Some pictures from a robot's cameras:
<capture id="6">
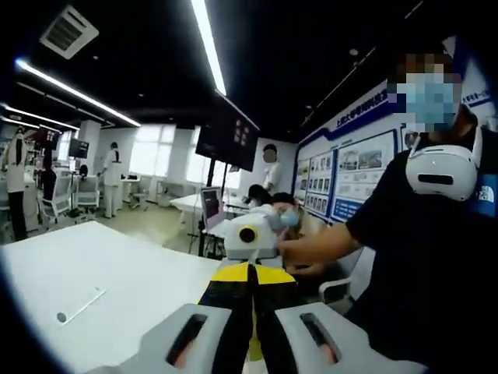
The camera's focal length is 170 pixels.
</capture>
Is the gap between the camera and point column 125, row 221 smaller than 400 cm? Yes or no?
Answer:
Yes.
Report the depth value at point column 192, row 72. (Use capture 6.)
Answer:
222 cm.
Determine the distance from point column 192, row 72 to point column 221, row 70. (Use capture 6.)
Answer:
93 cm.
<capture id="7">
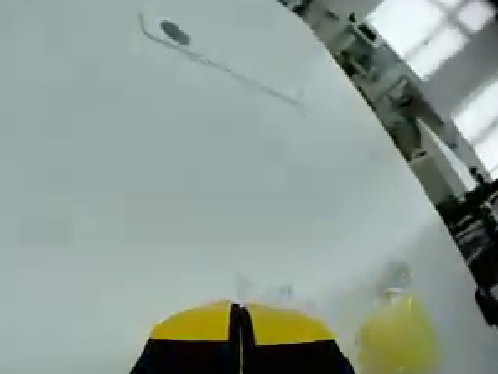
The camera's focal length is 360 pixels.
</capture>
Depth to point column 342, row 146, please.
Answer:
54 cm.
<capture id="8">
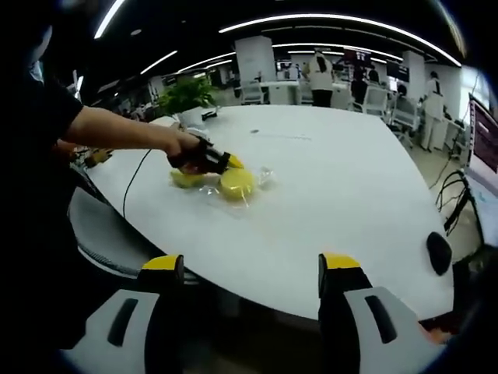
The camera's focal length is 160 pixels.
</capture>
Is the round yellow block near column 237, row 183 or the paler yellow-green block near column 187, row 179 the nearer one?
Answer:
The round yellow block.
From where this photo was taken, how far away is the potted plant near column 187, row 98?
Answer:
76 cm.
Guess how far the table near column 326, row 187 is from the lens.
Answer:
36 cm.
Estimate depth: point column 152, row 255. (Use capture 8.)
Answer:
29 cm.
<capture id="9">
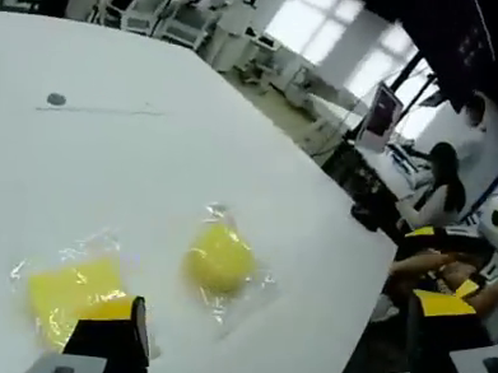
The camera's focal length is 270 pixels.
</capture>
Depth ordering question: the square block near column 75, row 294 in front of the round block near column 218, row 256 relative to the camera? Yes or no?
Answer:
Yes.
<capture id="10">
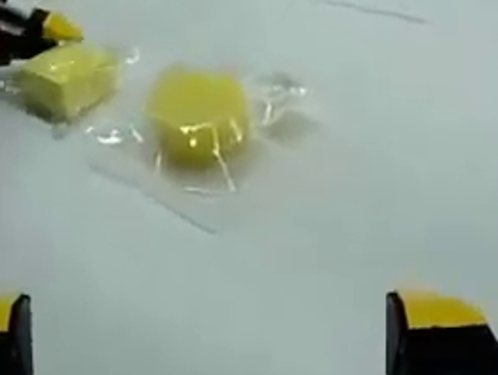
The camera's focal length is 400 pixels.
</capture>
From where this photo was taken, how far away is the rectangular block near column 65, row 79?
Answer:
33 cm.
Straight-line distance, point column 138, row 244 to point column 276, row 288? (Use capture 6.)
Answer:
90 cm.
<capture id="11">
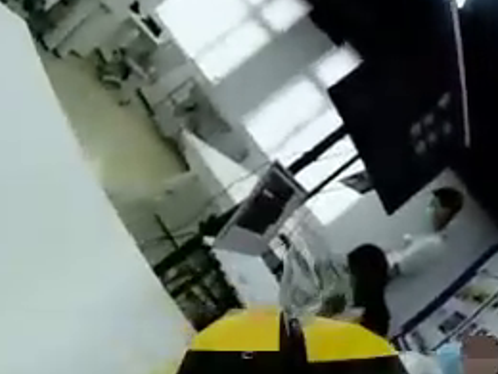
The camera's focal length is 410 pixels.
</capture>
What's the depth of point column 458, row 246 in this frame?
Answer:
412 cm.
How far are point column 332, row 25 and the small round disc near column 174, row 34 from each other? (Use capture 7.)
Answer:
341 cm.
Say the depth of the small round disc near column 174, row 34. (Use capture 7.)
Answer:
37 cm.
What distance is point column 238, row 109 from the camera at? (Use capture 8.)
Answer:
116 cm.
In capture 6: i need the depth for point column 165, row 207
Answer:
432 cm.
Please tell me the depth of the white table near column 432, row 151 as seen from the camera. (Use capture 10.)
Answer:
30 cm.
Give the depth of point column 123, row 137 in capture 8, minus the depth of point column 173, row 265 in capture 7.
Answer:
6 cm.
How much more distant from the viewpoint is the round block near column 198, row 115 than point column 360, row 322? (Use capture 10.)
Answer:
8 cm.
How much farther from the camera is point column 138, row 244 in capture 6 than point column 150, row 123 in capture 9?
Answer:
19 cm.
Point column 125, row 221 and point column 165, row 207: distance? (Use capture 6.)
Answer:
178 cm.
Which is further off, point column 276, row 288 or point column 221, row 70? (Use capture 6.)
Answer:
Point column 221, row 70.
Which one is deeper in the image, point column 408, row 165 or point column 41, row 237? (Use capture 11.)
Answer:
Point column 408, row 165.
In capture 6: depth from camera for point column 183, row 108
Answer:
350 cm.
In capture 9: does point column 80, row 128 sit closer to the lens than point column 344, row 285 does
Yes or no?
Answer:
Yes.
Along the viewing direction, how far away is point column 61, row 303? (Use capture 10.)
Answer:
22 cm.
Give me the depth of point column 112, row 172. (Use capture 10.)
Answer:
30 cm.
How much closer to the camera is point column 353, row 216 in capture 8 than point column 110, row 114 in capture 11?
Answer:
346 cm.
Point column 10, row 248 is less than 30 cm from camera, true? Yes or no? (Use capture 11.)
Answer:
No.
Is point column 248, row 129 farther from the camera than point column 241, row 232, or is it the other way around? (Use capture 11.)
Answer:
Point column 248, row 129.
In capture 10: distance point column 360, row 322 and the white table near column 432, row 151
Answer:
16 cm.
